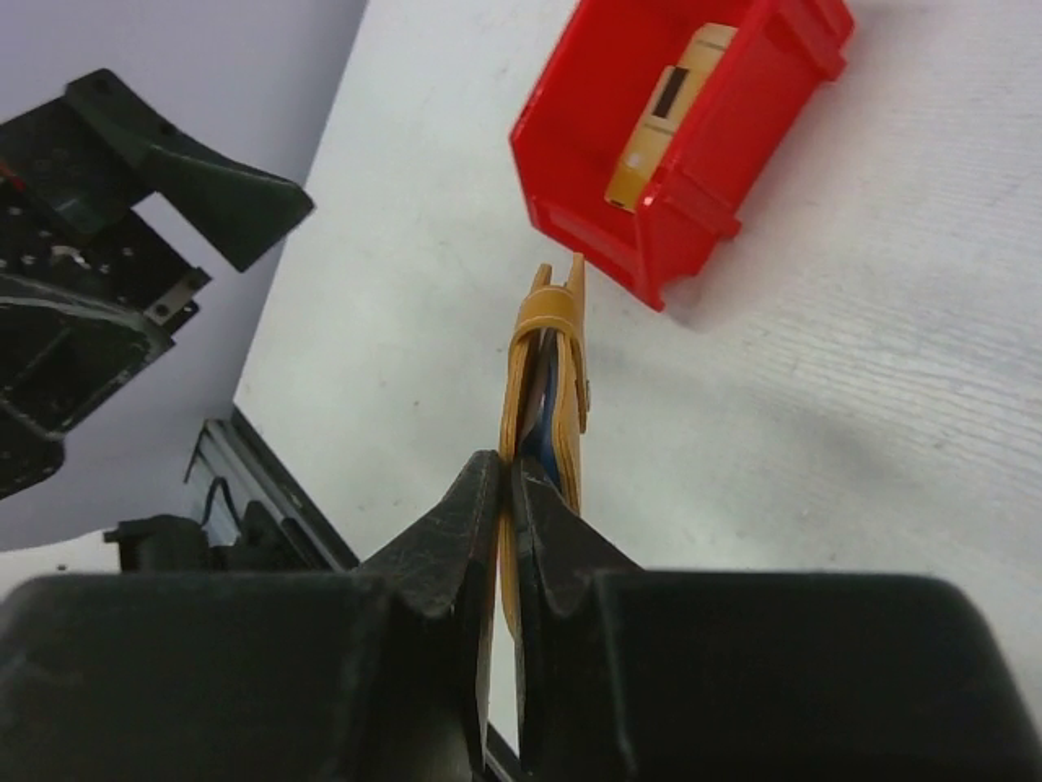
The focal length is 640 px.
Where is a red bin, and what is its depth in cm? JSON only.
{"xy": [616, 44], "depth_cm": 36.3}
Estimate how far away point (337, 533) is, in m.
0.57
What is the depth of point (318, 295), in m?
0.67
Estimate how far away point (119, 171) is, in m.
0.28
